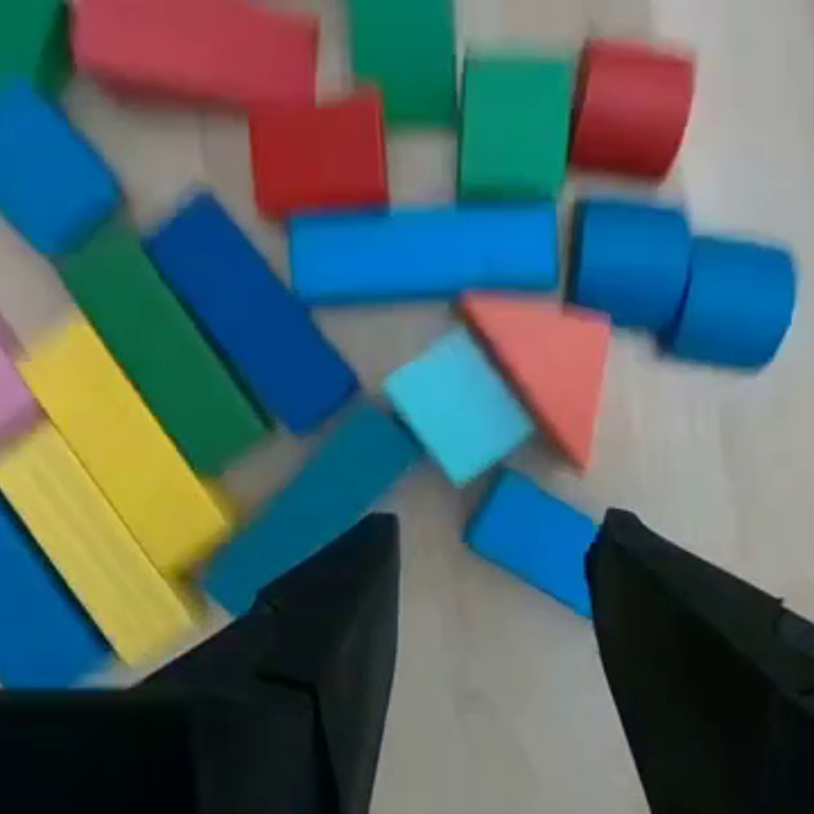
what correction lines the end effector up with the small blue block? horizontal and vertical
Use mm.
Depth aside, aligning with the small blue block needs a move of 17mm right and 53mm down.
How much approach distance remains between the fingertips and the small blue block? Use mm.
Only counting the approach direction, the small blue block is forward of the fingertip plane by 86mm.
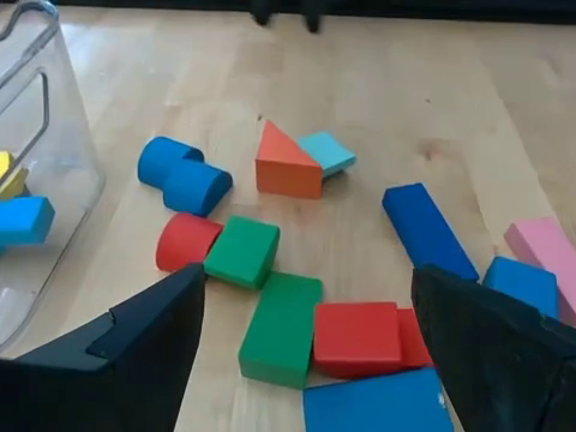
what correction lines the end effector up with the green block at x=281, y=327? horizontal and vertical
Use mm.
Depth aside, aligning with the green block at x=281, y=327 needs a move of 6mm left and 52mm down.
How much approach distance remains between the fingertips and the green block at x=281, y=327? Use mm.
Only counting the approach direction, the green block at x=281, y=327 is forward of the fingertip plane by 56mm.
